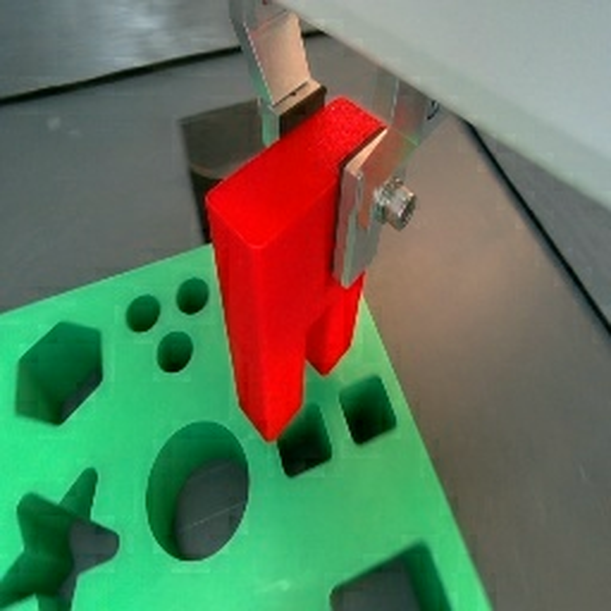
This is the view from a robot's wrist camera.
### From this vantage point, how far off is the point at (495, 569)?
21.8 centimeters.

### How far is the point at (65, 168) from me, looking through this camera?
36.1 centimeters.

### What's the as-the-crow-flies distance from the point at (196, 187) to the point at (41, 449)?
15.5 centimeters.

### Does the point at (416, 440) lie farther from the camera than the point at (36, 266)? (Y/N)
N.

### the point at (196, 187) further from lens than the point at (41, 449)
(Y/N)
Y.

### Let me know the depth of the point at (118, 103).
40.4 centimeters.

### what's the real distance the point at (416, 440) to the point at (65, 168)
36.6 centimeters.

